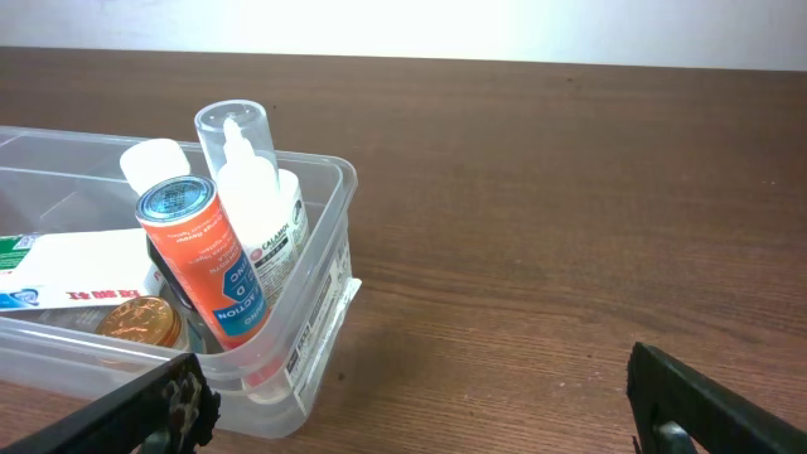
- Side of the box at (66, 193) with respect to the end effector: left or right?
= left
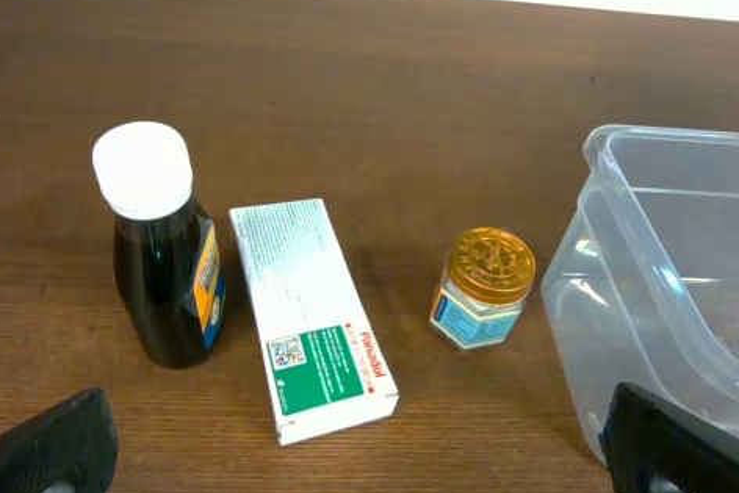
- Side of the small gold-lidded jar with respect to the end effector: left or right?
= right
